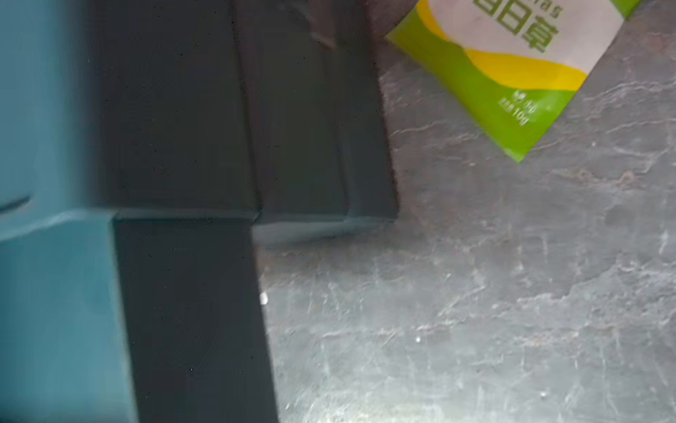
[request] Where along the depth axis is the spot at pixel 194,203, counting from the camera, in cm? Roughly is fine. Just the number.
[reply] 15
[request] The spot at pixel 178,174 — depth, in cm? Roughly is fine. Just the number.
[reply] 15
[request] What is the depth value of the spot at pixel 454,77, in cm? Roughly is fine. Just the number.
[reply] 30
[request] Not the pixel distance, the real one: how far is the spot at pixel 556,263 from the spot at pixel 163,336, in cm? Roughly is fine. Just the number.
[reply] 22
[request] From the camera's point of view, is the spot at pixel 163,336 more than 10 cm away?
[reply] Yes
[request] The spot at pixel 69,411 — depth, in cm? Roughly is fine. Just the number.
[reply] 23
